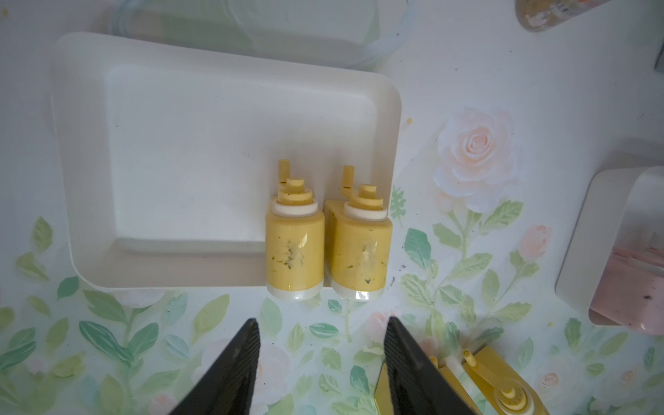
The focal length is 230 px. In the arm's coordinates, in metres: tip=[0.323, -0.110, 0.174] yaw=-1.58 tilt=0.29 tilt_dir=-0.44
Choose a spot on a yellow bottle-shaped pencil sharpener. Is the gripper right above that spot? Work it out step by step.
Yellow bottle-shaped pencil sharpener: at (294, 218)
Going straight down, the gripper lands at: (312, 251)
Error right in the image ~ -0.013 m
Error up in the image ~ 0.024 m
Image right, in the arm's axes = (cos(yaw), sin(yaw)) = (cos(-1.58), sin(-1.58)) = (-0.009, -1.000)
Image up, in the arm's axes = (-sin(yaw), cos(yaw)) = (1.000, -0.009)
Move = error right * image right + error up * image up = -0.013 * (-0.009, -1.000) + 0.024 * (1.000, -0.009) = (0.024, 0.013) m
Target = tip + move = (0.323, -0.110) + (0.024, 0.013) = (0.347, -0.097) m
Distance to move = sqrt(0.024**2 + 0.013**2) = 0.027 m
Lined up (within 0.02 m)? 0.027 >= 0.02, so no
